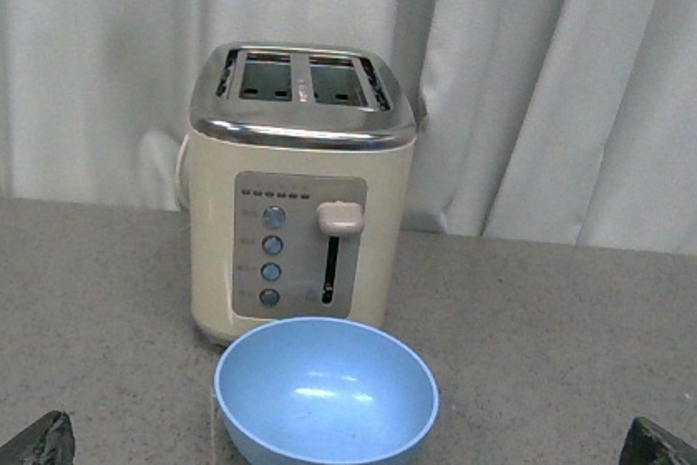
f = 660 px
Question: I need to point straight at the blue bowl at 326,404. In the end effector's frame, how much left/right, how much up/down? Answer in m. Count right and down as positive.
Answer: (0.022, 0.217)

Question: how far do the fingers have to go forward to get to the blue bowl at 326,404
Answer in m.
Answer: 0.289

